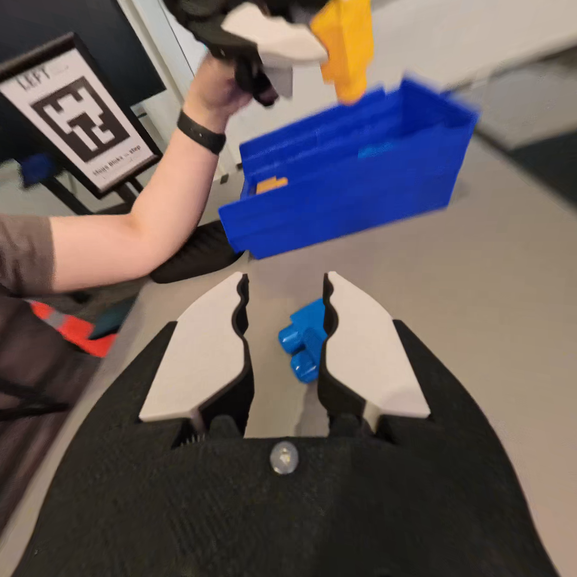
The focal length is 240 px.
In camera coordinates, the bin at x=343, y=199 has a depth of 28.6 cm.
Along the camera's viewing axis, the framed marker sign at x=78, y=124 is 65.4 cm out.
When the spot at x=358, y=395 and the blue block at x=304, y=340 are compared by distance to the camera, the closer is the spot at x=358, y=395.
